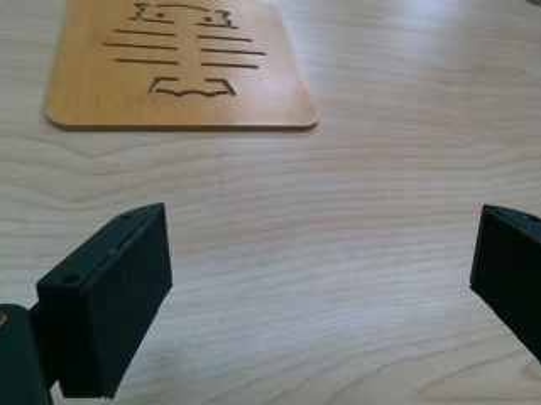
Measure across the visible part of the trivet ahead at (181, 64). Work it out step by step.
Actual span ≈ 14.2 cm
Opposite edges: (53, 64), (300, 64)
Span in pixels = 300 - 53 = 247 px
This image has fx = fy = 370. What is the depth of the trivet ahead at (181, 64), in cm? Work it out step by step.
Depth = focal length * actual span / span in pixels = 370 * 14.2 / 247 = 21.3 cm
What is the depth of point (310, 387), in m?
0.129
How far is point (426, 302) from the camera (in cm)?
15.9
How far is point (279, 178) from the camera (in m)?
0.184
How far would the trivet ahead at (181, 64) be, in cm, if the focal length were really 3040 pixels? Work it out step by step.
Depth = focal length * actual span / span in pixels = 3040 * 14.2 / 247 = 174.8 cm
